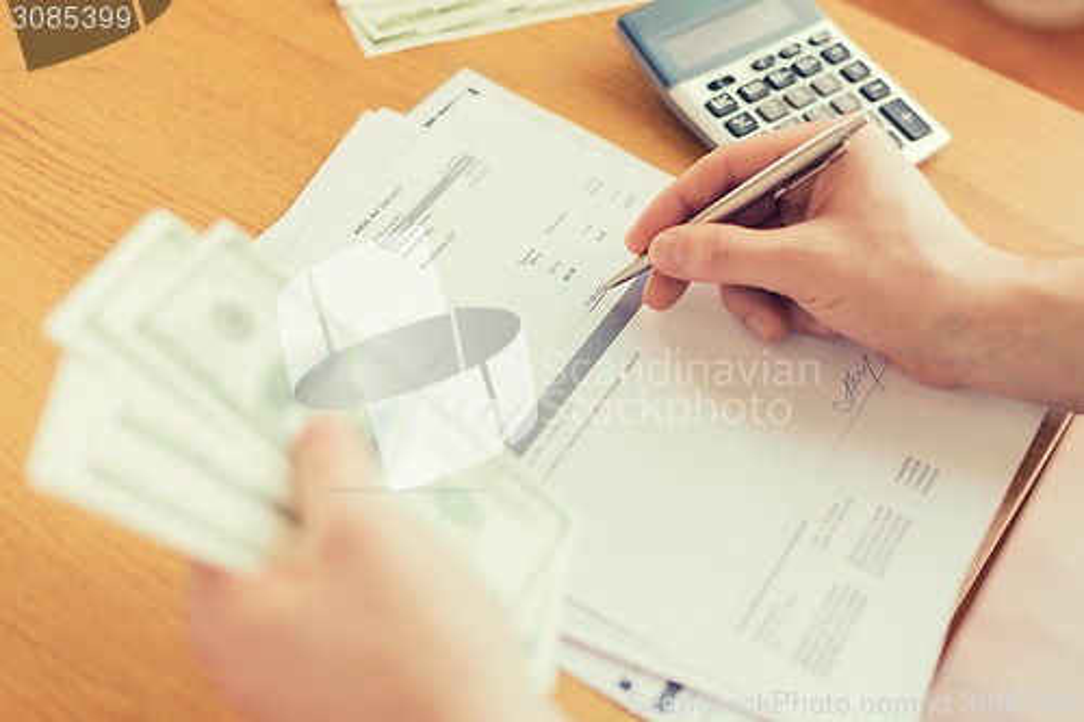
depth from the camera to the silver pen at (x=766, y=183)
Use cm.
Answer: 63.4
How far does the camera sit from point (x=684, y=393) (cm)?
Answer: 62.4
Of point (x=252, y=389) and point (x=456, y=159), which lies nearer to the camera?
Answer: point (x=252, y=389)
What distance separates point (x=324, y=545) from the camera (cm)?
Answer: 48.0
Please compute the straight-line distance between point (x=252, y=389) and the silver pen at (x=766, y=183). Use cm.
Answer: 23.0
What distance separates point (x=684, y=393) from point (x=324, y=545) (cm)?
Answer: 19.2
